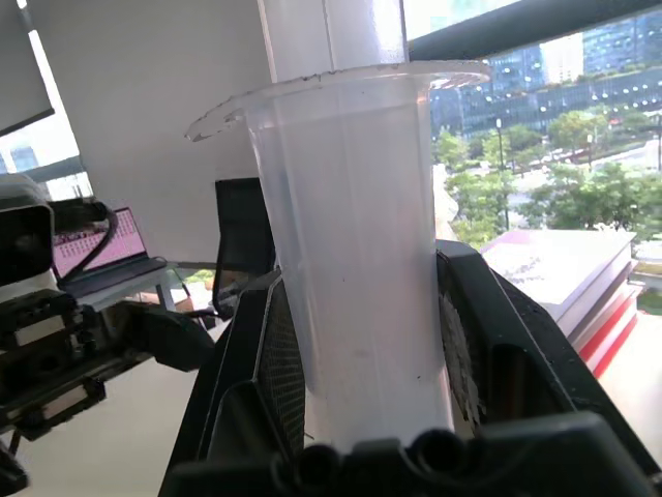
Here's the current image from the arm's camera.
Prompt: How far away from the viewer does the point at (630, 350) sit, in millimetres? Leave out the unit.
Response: 374

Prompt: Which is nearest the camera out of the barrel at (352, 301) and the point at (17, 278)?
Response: barrel at (352, 301)

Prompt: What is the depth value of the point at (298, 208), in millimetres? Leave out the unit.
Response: 79

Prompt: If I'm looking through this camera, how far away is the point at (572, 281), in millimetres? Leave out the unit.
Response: 315

